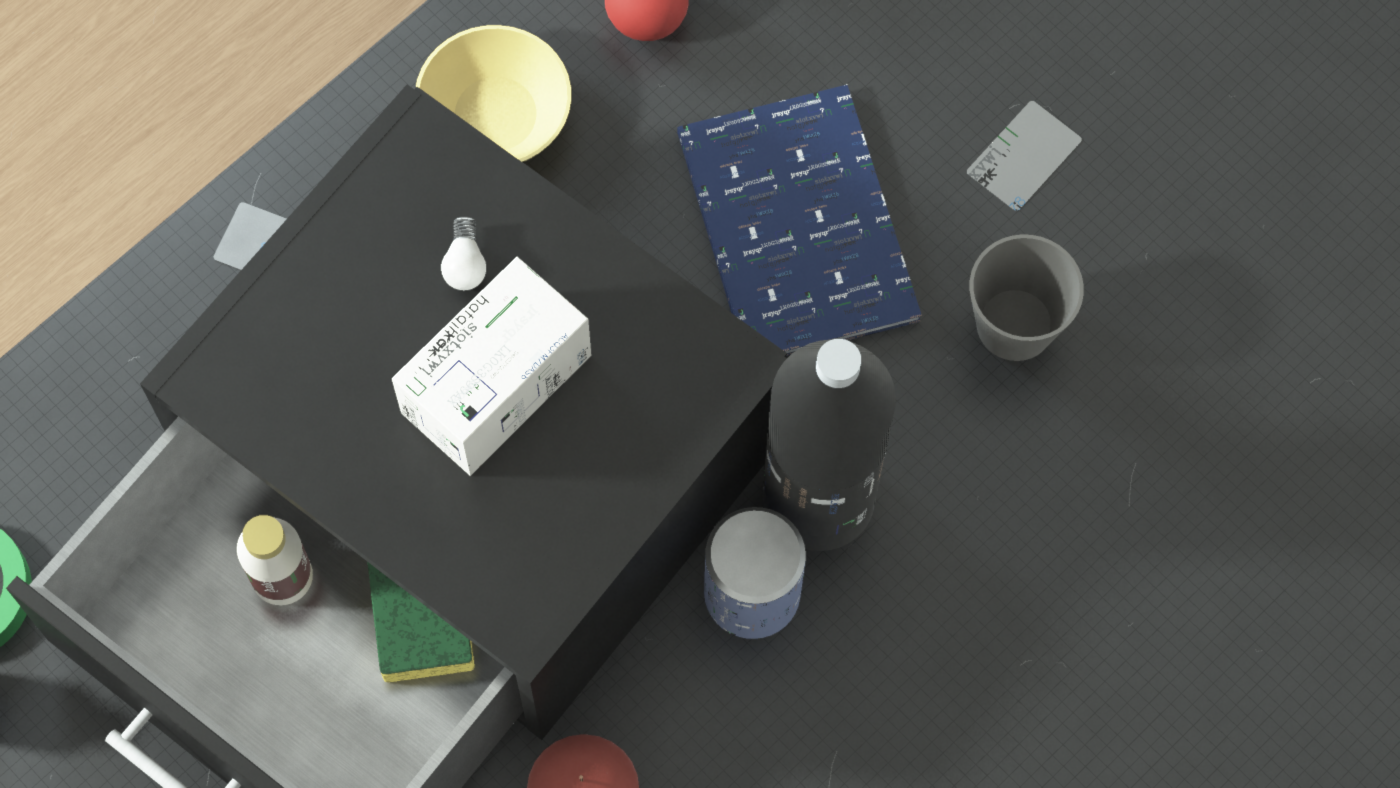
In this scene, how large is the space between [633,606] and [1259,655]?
48.3 cm

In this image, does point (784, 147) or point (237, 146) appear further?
point (237, 146)

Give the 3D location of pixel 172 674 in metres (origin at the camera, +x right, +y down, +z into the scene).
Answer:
(-0.400, 0.212, 2.202)

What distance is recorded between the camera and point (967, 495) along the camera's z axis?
2271mm

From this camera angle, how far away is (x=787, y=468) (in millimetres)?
2101

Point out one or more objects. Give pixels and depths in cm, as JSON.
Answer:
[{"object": "bottle", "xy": [828, 440], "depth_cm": 202.5}, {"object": "bulb", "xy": [464, 257], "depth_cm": 210.6}]

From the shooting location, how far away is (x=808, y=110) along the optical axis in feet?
7.762

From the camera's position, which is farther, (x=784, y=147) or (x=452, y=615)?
(x=784, y=147)

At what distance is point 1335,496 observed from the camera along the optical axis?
89.45 inches

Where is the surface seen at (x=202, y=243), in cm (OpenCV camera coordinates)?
(-40.0, -12.1, 233.8)

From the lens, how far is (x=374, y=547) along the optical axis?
2.066 m

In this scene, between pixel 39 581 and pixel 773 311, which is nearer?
pixel 39 581

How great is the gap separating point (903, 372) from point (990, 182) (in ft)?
0.590

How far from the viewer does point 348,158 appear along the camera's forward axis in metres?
2.166

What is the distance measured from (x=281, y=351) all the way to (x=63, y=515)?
0.270 m

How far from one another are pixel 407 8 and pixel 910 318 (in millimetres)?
1193

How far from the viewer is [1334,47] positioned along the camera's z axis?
7.881 ft

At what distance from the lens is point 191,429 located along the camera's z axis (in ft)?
7.090
